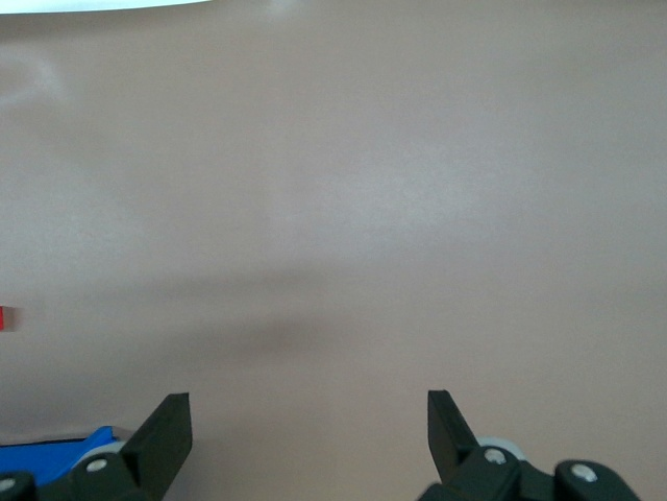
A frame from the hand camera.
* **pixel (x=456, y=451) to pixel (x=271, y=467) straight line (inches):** 23
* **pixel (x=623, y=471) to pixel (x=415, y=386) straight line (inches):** 13
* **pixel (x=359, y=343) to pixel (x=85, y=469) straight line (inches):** 20
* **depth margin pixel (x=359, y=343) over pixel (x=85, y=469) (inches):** 19
